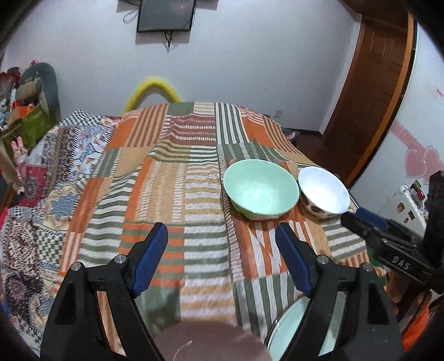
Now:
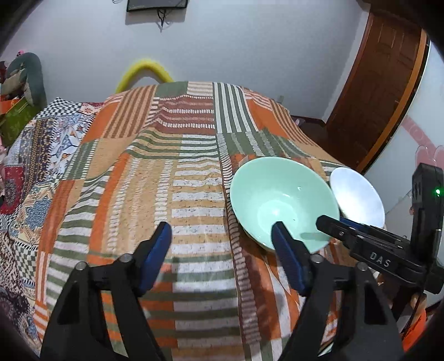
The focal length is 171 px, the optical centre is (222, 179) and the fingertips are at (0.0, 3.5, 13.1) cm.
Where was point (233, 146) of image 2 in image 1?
[229, 153]
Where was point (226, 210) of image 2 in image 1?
[222, 194]
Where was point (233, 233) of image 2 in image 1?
[226, 207]
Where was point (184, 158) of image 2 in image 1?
[193, 162]
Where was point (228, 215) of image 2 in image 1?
[223, 197]
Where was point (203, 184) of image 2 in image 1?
[207, 178]
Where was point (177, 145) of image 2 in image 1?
[187, 153]
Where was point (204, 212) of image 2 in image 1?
[207, 195]
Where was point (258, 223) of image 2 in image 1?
[243, 201]
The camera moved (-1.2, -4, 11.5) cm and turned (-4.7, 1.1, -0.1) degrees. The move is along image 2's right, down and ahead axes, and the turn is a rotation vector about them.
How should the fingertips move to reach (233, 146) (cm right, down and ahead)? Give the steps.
Match in image 1: (229, 153)
Lens distortion: small
Corrected for the turn = (229, 153) rotated by (4.7, -1.1, 0.1) degrees = (226, 138)
Disparity in y = 138 - 146 = -8 px, too small to triangulate
Depth ≈ 33.1 cm
Right of the camera ≈ 2.2 cm
Down from the camera ≈ -6.6 cm
Offset = (right, down, depth) - fingertips = (2.2, -6.6, 33.1) - (0.0, 3.5, 13.1) = (2.2, -10.1, 20.0) cm
Between the fingers? no
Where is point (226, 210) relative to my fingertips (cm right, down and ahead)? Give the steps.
Match in image 1: (222, 194)
Lens distortion: small
Corrected for the turn = (222, 194) rotated by (4.7, -1.1, 0.1) degrees = (219, 180)
Disparity in y = 180 - 210 = -30 px
Pixels from centre = 180 - 179 = 1 px
Depth = (focal length · move down - pixels from centre · move ahead) / disparity = (171 · (-4) - 1 · 11.5) / (-30) = (-684 - 11.5) / (-30) = -695.5 / (-30) = 23.2 cm
Right of the camera = (x - centre x) · depth / focal length = (226 - 222) · 23.2 / 171 = 0.5 cm
Down from the camera = (y - centre y) · depth / focal length = (210 - 179) · 23.2 / 171 = 4.2 cm
Offset = (right, down, depth) - fingertips = (0.5, 4.2, 23.2) - (0.0, 3.5, 13.1) = (0.5, 0.7, 10.1) cm
Between the fingers? no
